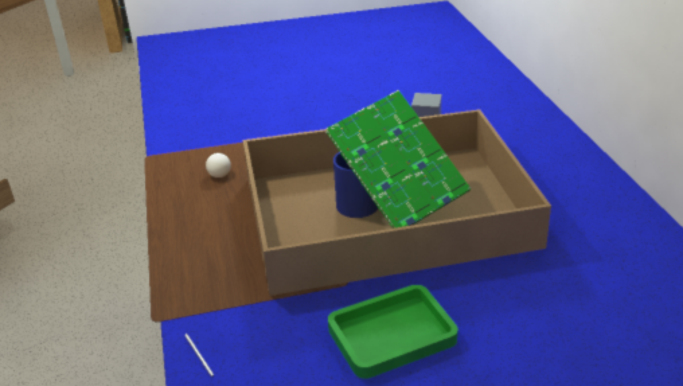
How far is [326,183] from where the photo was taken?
4.230 ft

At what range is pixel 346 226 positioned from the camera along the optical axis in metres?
1.187

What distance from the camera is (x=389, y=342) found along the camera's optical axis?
0.979m

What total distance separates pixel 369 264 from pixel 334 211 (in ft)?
0.557

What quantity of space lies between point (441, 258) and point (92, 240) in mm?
1730

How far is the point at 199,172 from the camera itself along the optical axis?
1.341 meters

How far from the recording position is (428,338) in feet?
3.219

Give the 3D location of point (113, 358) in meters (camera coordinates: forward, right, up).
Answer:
(2.109, -0.593, -0.433)

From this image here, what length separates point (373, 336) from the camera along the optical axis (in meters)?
0.989

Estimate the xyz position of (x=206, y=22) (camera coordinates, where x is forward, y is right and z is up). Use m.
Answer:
(1.875, -0.314, 0.399)

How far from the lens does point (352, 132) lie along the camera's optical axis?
3.835 feet

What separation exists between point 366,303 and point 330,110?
57.8 centimetres

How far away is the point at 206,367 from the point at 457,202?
475mm

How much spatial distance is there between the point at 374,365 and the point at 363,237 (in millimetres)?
187

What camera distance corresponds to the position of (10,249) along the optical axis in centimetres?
253.5

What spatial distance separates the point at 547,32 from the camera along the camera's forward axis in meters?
1.477

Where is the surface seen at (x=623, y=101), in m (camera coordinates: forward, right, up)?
(1.255, 0.459, 0.149)

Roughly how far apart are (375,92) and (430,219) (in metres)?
0.454
